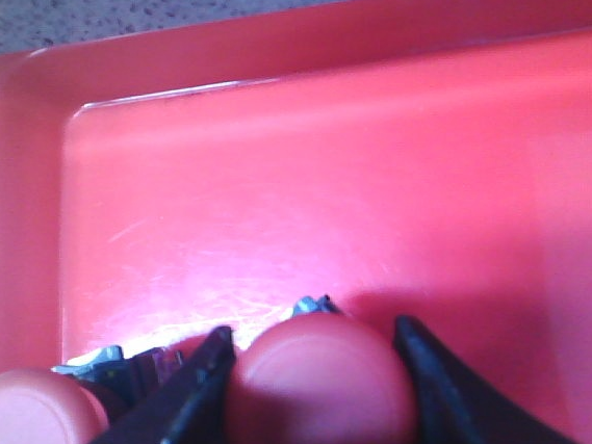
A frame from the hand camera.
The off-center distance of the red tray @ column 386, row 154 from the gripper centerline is 1.0in right.
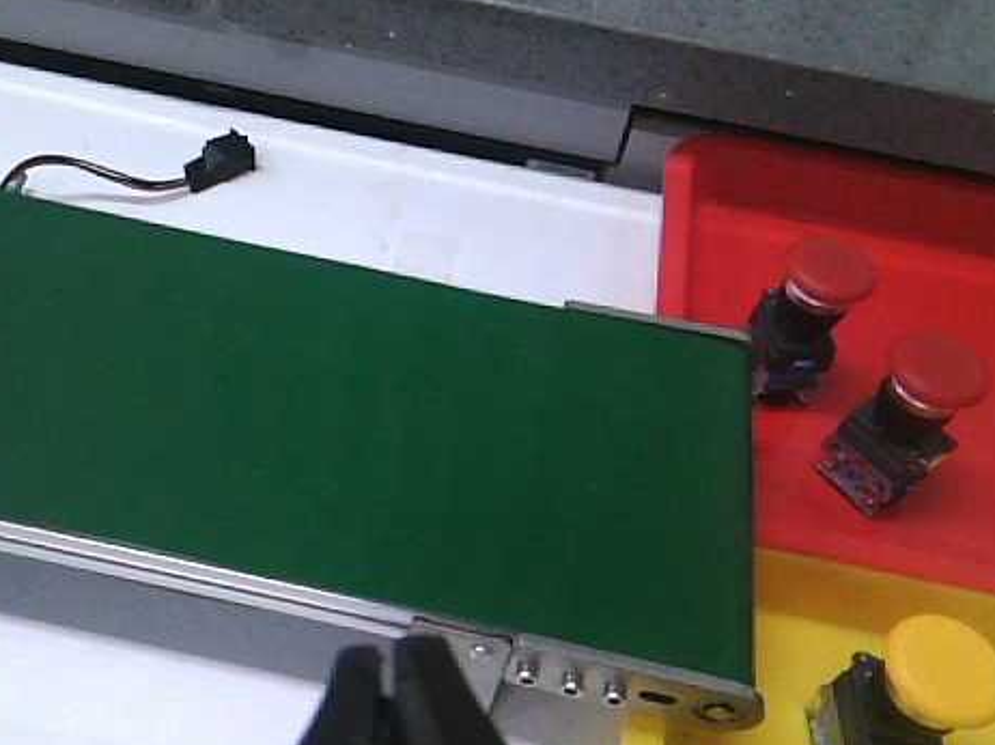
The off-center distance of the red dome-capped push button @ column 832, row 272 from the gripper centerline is 7.0in right.
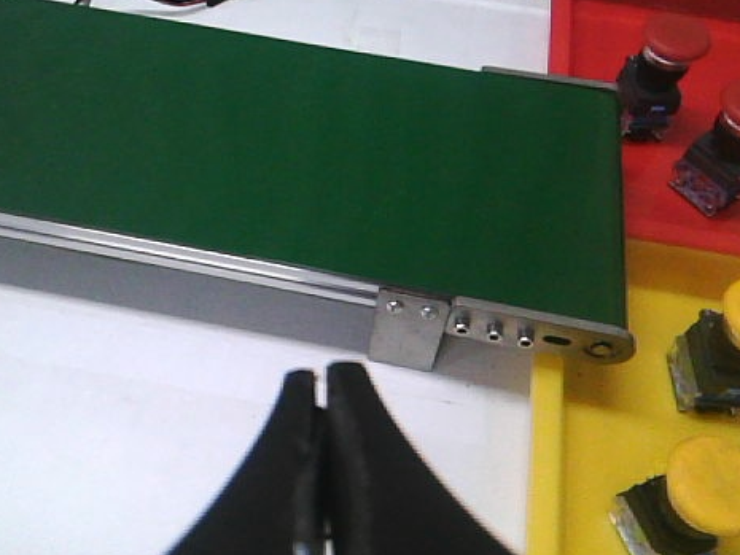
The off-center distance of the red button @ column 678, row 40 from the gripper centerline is 7.8in right.
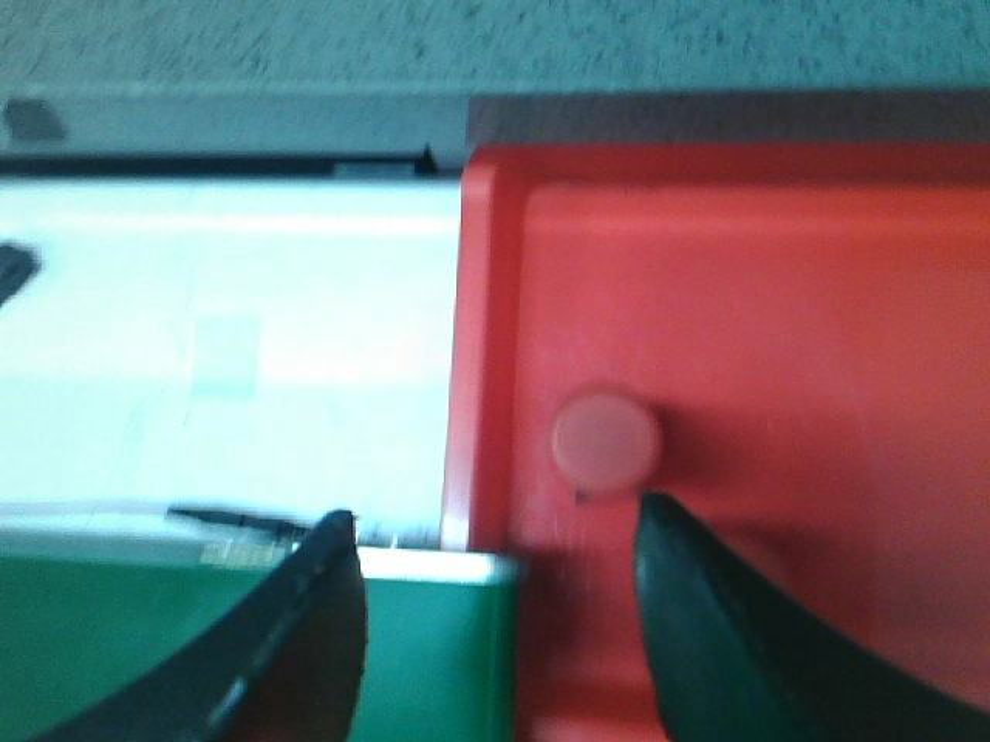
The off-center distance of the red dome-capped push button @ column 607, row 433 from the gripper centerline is 1.3in right.
